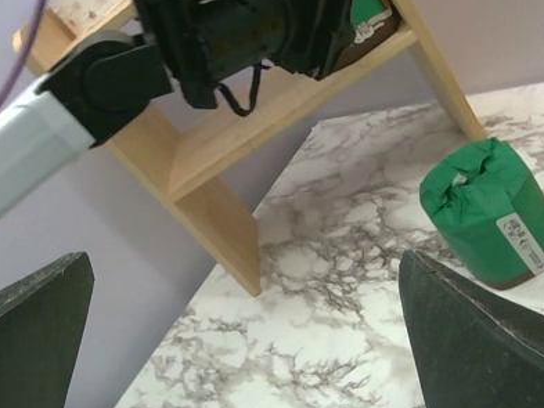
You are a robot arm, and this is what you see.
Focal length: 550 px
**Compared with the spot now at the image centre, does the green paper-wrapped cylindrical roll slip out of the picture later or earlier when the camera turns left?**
earlier

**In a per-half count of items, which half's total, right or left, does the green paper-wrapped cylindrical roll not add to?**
left

